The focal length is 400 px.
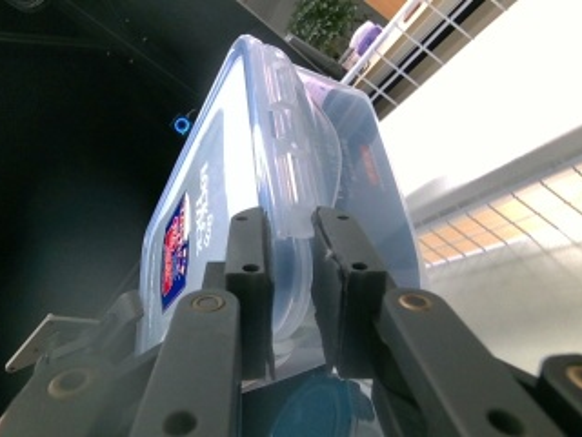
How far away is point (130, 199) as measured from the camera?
135.0 cm

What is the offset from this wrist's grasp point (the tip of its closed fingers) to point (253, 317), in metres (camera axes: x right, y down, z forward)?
(-0.006, 0.012, -0.031)

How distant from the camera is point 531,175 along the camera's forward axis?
6.23 inches

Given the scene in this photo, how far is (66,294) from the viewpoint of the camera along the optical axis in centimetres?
114.6

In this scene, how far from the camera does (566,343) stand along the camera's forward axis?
300 mm

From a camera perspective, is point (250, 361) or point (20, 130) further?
point (20, 130)

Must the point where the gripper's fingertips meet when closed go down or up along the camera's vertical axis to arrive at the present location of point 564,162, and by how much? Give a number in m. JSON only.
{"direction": "up", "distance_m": 0.028}

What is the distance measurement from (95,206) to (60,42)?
2.080 feet

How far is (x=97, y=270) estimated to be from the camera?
121.5 centimetres

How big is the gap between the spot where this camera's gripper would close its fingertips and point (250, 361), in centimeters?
3.7

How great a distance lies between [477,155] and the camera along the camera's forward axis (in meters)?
0.177

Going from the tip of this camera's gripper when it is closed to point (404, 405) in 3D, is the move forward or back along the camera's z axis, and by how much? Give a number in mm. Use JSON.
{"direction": "back", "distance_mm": 43}

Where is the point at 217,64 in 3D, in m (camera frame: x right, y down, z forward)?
(-0.271, -0.562, 1.423)

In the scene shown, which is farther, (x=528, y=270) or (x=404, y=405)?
(x=528, y=270)

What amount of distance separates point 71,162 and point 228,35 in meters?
0.694

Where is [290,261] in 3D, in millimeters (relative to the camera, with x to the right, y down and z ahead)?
(-1, 12, 110)

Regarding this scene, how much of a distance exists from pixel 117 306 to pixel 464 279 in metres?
0.347

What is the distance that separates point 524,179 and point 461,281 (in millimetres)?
299

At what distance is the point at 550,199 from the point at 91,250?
4.033 ft

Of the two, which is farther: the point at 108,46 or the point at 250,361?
the point at 108,46

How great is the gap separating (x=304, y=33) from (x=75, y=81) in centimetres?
373.0

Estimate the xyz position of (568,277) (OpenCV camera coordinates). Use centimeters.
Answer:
(21.8, 4.7, 33.1)

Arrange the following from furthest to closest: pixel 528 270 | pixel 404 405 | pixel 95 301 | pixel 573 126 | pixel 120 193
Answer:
pixel 120 193
pixel 95 301
pixel 528 270
pixel 573 126
pixel 404 405

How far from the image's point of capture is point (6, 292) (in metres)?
1.075

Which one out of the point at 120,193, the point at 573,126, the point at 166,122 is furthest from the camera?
the point at 166,122

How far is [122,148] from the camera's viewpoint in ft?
4.606

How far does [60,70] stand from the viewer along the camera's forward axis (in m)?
1.375
